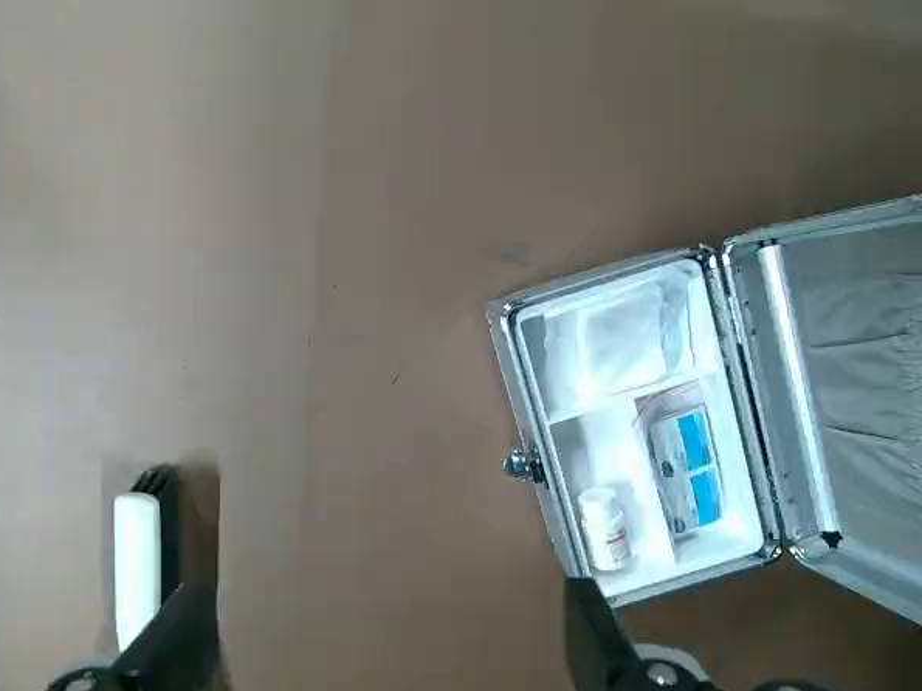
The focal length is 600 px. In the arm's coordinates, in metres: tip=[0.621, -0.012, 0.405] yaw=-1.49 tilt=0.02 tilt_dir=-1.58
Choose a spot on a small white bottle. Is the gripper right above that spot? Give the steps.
Small white bottle: at (603, 519)
Spot straight below the gripper: (411, 382)
Error right in the picture ≈ 0.148 m
Error up in the picture ≈ -0.095 m
Picture right, in the arm's axes = (cos(yaw), sin(yaw)) = (cos(-1.49), sin(-1.49)) = (0.081, -0.997)
Picture up, in the arm's axes = (-sin(yaw), cos(yaw)) = (0.997, 0.081)
Move = error right × picture right + error up × picture up = 0.148 × (0.081, -0.997) + (-0.095) × (0.997, 0.081) = (-0.083, -0.155) m
Goal = tip + move = (0.621, -0.012) + (-0.083, -0.155) = (0.538, -0.167) m
Length of the move = √((-0.083)² + (-0.155)²) = 0.176 m
Lined up (within 0.02 m)? 0.176 ≥ 0.02, so no
